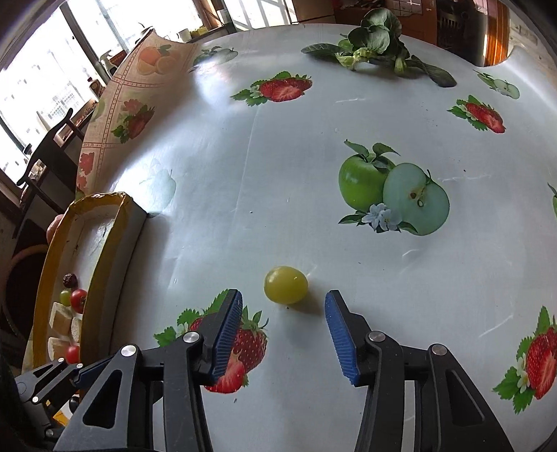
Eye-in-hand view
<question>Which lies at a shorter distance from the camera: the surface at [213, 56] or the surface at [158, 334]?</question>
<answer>surface at [158, 334]</answer>
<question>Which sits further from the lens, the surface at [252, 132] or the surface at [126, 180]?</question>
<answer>surface at [126, 180]</answer>
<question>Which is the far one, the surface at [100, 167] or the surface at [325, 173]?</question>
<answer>surface at [100, 167]</answer>
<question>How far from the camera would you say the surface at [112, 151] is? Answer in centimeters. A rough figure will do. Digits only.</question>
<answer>29</answer>
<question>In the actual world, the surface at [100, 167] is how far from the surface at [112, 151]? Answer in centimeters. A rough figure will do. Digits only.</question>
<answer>4</answer>
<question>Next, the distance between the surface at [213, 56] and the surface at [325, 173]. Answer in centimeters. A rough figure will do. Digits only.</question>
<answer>33</answer>
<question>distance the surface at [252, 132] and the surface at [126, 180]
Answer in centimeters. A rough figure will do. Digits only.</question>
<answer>20</answer>
